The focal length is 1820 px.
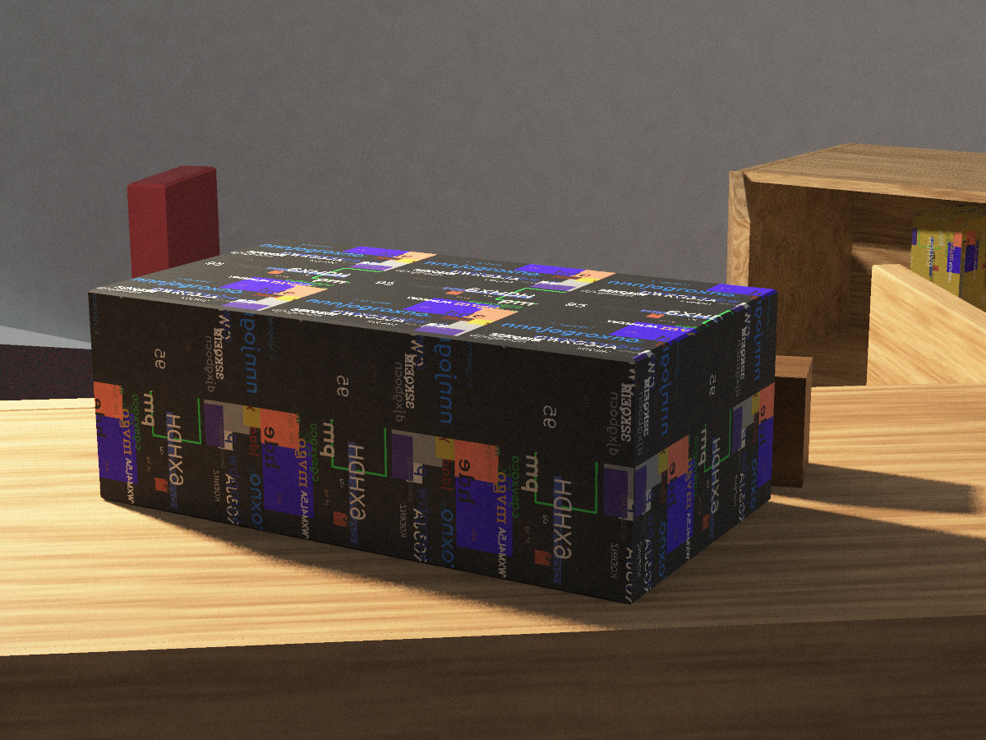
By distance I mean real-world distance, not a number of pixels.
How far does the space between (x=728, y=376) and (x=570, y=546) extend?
0.068 metres

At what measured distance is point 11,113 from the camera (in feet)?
19.479

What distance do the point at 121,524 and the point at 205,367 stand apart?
51mm

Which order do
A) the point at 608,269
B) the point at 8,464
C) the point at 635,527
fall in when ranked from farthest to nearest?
the point at 608,269
the point at 8,464
the point at 635,527

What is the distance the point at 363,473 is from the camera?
1.562 ft

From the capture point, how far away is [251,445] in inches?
19.41

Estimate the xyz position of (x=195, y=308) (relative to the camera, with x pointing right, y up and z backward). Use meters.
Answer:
(-0.081, 0.017, -0.493)

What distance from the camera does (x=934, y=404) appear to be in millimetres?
621

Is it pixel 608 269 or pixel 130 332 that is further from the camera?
pixel 608 269

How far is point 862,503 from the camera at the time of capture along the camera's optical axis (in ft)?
1.704

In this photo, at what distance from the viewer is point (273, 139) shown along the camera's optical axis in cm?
528.5

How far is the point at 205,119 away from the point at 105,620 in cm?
511.5

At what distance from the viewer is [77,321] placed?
19.537 ft

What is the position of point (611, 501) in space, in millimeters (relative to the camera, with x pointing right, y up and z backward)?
(29, -32, -440)

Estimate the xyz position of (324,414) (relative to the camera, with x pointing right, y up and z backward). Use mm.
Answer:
(-44, -12, -478)

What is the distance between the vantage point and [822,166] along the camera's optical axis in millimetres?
1955

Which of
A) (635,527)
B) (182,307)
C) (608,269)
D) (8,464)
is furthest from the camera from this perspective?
(608,269)

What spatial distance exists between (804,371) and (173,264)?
2.000 metres

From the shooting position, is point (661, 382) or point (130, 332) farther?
point (130, 332)

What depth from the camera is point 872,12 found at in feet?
13.555

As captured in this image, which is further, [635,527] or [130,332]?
[130,332]

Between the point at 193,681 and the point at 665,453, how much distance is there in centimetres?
12.7

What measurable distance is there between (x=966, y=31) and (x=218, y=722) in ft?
12.608
